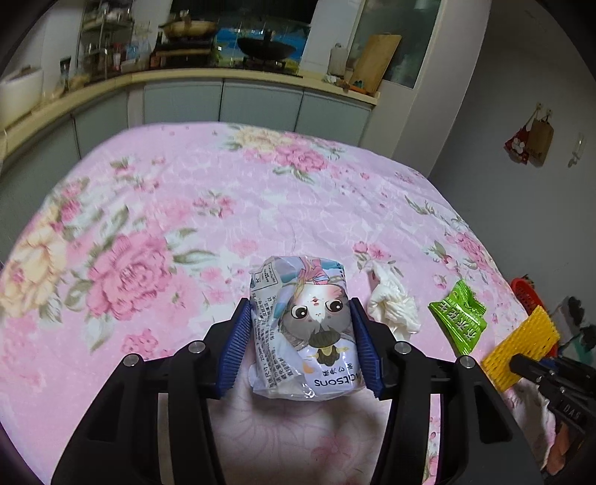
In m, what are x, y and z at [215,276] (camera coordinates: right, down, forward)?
(-0.059, 0.021, 0.158)

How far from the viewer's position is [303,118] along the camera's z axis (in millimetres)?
968

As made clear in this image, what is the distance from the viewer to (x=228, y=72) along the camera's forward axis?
72.5 cm

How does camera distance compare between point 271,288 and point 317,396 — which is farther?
point 271,288

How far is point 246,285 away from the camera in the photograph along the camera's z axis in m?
0.16

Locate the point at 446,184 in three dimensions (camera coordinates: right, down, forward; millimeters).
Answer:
(1560, -666, 1976)

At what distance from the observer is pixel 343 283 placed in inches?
4.66

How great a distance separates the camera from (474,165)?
159.9 centimetres

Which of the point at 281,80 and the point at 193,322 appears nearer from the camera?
the point at 193,322

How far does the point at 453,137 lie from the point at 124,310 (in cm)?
263.5

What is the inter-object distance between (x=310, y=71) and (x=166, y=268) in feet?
5.30

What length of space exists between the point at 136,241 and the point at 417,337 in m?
0.24

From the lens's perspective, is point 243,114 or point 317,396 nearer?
point 317,396

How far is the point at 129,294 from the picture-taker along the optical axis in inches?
5.00

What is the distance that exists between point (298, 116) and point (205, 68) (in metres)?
0.50

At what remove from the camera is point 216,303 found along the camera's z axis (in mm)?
144

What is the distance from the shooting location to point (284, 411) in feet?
0.34

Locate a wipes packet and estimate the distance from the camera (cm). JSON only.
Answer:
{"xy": [304, 325], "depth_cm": 9.7}
